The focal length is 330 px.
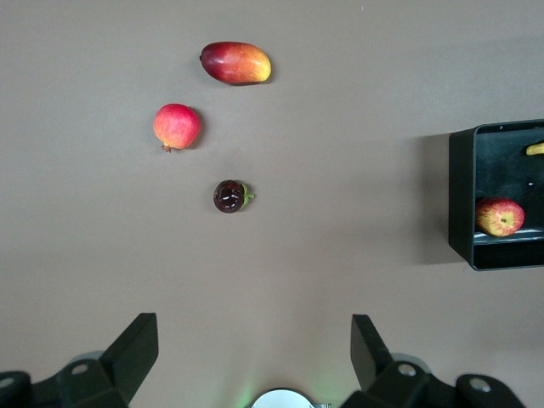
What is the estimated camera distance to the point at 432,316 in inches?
26.63

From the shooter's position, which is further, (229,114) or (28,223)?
(28,223)

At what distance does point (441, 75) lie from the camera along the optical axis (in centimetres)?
58.8

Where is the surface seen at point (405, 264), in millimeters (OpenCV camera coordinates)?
(263, 115, 658)

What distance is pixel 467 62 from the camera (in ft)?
1.91

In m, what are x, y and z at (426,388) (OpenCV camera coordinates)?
(0.046, 0.054, 0.098)

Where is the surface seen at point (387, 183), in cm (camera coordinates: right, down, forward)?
(21.5, -4.7, 63.0)

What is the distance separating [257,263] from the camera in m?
0.67

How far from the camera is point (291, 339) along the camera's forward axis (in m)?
0.70

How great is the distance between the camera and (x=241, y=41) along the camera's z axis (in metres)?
0.59

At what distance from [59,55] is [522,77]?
850 mm

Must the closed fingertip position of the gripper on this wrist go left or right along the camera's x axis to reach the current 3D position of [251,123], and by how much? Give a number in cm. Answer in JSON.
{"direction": "left", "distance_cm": 3.4}

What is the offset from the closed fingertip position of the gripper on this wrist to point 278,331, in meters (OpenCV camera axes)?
(0.018, 0.200, 0.535)

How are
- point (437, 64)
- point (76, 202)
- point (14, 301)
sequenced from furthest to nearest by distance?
point (14, 301), point (76, 202), point (437, 64)

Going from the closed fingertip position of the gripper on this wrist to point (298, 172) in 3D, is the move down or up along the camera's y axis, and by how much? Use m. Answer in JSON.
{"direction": "up", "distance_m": 0.130}

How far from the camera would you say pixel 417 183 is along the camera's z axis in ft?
2.06

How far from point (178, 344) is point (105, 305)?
178mm

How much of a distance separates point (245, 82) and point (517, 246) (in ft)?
1.95

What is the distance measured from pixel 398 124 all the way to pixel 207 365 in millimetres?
640

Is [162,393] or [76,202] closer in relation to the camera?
[76,202]

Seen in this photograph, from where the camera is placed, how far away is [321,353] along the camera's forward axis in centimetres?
70.4

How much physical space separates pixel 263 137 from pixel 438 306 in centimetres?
49.2

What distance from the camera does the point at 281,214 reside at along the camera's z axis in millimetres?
651

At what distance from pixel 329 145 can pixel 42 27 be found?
0.58 metres

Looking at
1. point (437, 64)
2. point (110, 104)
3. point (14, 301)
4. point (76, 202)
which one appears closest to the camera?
point (437, 64)

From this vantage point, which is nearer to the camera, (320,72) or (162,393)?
(320,72)

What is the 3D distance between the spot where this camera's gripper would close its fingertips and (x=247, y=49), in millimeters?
506
